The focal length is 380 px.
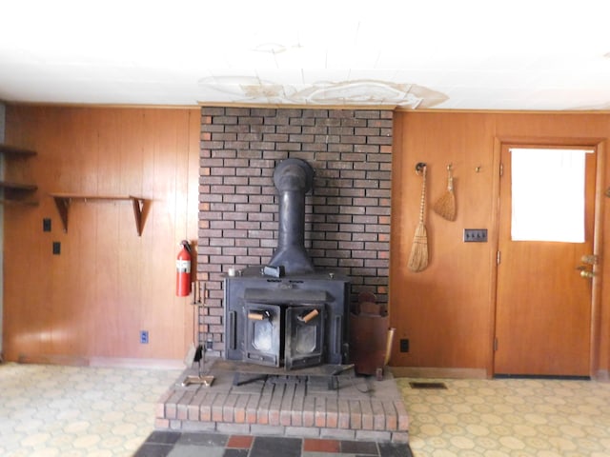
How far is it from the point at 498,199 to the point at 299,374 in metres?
1.98

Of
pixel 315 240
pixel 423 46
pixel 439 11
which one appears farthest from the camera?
pixel 315 240

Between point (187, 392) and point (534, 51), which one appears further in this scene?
point (187, 392)

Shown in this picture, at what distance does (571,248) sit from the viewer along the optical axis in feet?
9.57

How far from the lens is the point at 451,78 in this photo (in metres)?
2.31

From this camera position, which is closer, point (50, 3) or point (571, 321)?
point (50, 3)

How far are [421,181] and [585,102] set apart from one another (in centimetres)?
124

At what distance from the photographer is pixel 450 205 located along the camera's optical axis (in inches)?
113

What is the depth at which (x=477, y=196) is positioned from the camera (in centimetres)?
292

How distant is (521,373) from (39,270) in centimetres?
389

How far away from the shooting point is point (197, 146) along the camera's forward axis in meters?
2.98

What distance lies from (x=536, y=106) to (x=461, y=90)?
0.70m

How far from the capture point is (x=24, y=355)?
119 inches

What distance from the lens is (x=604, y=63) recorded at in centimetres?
205

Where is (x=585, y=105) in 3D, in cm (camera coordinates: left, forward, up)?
(-203, 274, 89)

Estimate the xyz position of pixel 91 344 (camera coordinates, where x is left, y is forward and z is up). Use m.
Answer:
(1.70, 3.02, -0.92)

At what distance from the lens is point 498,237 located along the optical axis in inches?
115

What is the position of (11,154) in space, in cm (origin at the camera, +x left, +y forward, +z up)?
(232, 299, 58)

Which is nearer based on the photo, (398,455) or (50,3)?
(50,3)

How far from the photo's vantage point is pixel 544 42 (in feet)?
6.03

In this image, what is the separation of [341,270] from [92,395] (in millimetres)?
1912

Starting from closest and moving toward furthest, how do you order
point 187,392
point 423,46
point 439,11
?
point 439,11
point 423,46
point 187,392

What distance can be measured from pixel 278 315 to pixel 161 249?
49.0 inches
